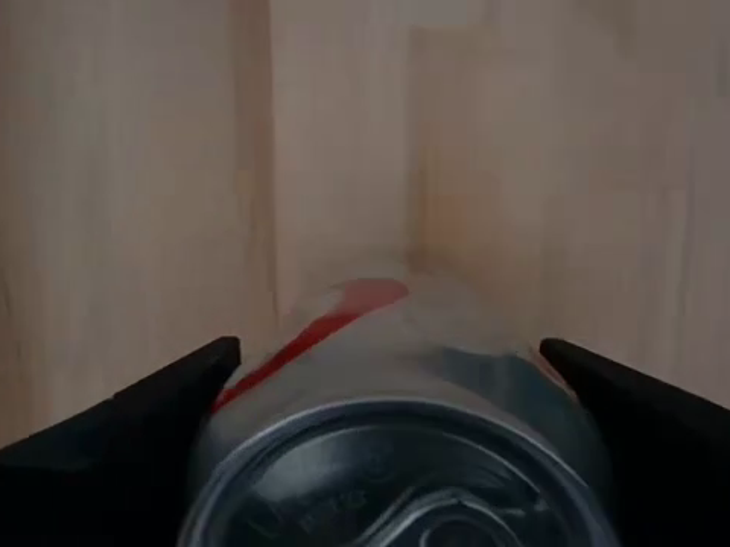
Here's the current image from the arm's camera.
point 362,25 range from camera: 16.7 cm
point 0,173 range from camera: 17.9 cm
point 359,344 range from camera: 8.0 cm
point 102,283 range from camera: 18.3 cm
point 88,25 range from camera: 17.0 cm
point 145,41 range from camera: 17.0 cm
point 88,25 → point 0,173 length: 6.5 cm
depth reading for point 168,73: 17.2 cm
